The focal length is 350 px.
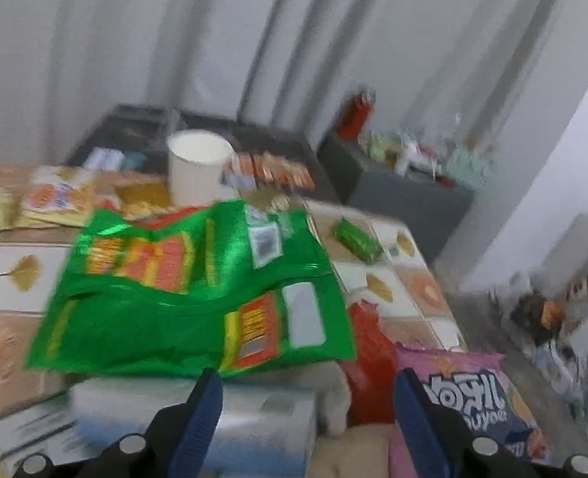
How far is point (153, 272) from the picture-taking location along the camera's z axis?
254 millimetres

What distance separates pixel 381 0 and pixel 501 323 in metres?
1.298

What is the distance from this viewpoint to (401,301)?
398 millimetres

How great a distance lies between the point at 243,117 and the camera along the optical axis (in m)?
0.988

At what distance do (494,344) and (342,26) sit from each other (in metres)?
1.222

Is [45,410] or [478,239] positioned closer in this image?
[45,410]

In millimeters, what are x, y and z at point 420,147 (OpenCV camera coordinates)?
(421, -318, 1114)

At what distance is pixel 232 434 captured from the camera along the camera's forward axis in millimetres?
139

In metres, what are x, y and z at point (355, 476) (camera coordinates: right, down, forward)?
(0.034, 0.129, 0.159)

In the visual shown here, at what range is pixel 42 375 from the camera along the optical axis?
0.663 feet

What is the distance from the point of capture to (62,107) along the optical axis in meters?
0.837

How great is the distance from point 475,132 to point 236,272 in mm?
1206

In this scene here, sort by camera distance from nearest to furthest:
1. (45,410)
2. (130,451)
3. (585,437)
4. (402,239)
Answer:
(130,451), (45,410), (402,239), (585,437)

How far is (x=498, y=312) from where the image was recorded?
132.3 centimetres

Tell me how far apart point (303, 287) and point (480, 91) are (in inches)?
57.68

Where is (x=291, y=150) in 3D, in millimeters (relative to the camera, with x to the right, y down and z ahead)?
(-7, -196, 765)

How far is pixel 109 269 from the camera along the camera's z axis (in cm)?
23.9

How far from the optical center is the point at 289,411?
0.147 m

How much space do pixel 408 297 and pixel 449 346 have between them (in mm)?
78

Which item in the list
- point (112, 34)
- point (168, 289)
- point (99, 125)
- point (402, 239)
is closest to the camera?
point (168, 289)

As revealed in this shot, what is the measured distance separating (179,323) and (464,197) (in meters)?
1.221

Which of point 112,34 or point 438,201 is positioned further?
point 438,201

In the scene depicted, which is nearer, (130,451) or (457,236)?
(130,451)
